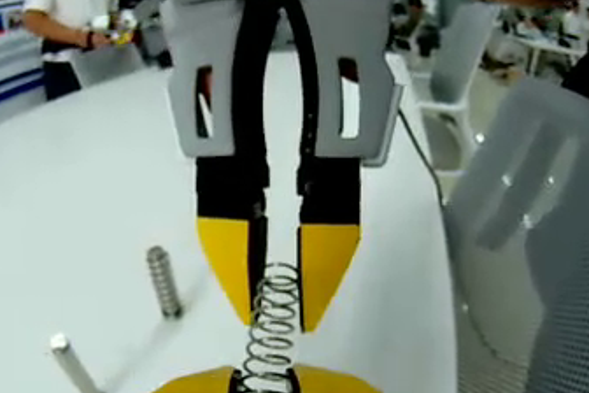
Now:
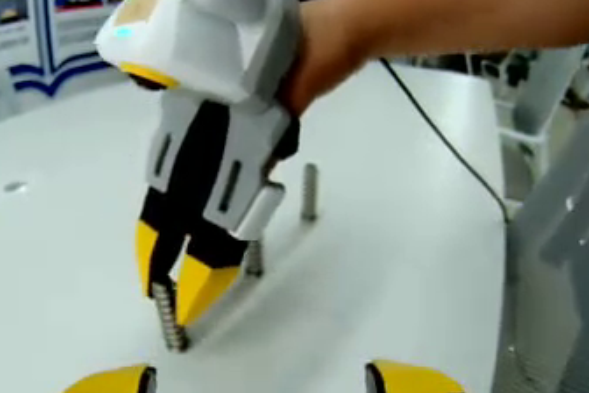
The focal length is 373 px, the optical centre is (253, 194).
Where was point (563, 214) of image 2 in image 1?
[502, 191]
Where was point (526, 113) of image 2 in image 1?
[444, 81]
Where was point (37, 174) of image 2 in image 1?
out of view
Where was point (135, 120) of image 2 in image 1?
[40, 151]
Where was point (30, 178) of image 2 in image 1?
out of view
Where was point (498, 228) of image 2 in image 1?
[433, 213]
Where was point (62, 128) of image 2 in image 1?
out of view
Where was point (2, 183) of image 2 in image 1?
out of view
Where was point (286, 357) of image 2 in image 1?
out of view
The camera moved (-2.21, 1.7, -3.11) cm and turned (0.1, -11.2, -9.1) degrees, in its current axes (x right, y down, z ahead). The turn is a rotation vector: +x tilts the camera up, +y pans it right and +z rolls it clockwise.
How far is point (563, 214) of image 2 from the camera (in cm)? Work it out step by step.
Same point in image 1: (502, 191)
Lens distortion: too large to triangulate
Depth ≈ 25.8 cm
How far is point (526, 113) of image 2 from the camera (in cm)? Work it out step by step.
Same point in image 1: (444, 81)
Lens distortion: too large to triangulate
Depth ≈ 102.1 cm
